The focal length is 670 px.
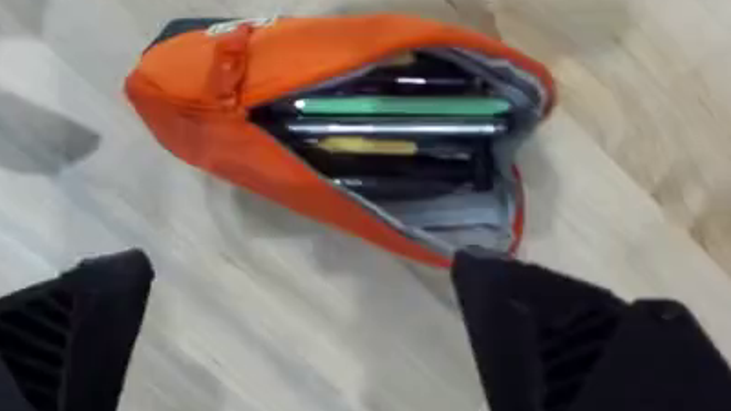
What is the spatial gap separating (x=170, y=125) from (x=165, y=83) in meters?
0.025

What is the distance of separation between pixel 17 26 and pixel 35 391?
33.8 cm

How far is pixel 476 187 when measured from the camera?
1.299 feet

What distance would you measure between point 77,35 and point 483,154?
252 millimetres

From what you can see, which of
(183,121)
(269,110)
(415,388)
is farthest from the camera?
(415,388)

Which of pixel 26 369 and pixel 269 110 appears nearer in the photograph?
pixel 26 369

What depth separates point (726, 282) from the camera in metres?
0.444

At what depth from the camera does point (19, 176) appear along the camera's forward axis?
41.2 centimetres

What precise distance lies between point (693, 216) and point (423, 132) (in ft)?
0.605

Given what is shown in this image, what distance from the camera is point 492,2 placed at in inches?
15.61

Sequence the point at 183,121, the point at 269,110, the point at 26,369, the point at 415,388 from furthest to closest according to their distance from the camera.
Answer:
the point at 415,388
the point at 269,110
the point at 183,121
the point at 26,369

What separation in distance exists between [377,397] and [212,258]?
0.148 m

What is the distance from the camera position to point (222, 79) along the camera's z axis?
0.313m

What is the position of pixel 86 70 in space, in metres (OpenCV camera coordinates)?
(-0.171, -0.083, 0.398)

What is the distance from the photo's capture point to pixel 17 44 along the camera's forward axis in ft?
1.288

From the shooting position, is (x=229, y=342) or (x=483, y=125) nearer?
(x=483, y=125)

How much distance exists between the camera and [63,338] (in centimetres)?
14.1

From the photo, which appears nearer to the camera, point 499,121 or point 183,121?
point 183,121

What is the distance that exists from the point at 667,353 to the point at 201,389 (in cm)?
37.7

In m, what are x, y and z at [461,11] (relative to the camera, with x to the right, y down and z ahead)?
(0.054, -0.112, 0.397)

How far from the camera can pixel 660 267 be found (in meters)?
0.440

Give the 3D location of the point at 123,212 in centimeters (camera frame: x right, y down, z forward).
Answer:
(-15.7, 0.5, 42.1)

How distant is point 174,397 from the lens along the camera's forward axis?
1.492ft
